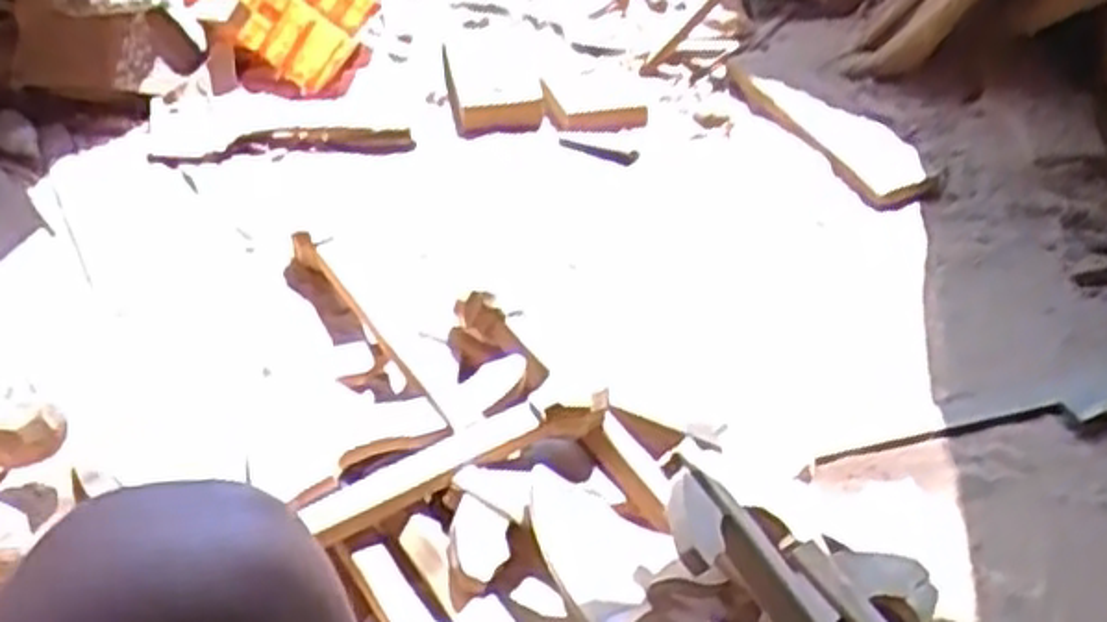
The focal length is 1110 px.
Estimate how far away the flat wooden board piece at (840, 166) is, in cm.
132.4
